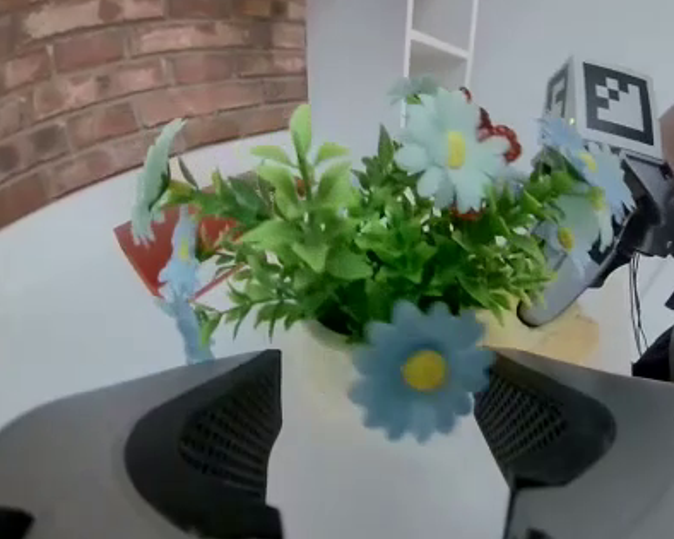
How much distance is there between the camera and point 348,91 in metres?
0.39

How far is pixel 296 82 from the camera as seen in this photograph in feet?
1.66

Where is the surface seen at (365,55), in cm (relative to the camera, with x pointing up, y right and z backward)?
(34.1, 3.4, -32.7)

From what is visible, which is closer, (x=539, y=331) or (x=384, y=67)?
(x=539, y=331)

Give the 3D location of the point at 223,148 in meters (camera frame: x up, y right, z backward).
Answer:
(0.206, -0.207, -0.415)

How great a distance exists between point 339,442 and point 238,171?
0.45 m

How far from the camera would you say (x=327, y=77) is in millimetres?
403

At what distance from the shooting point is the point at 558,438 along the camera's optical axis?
0.04 meters

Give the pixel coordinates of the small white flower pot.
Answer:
[380, 509]

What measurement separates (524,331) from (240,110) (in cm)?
58.4

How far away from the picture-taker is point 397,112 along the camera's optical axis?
1.130 feet

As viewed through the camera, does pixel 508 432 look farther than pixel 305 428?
No

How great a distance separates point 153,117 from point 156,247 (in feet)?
0.93

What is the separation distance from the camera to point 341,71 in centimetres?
37.5

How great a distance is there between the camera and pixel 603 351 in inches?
6.44

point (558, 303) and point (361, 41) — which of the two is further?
point (361, 41)

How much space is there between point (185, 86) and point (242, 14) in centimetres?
18.0

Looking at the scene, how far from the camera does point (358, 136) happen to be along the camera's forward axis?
0.42m
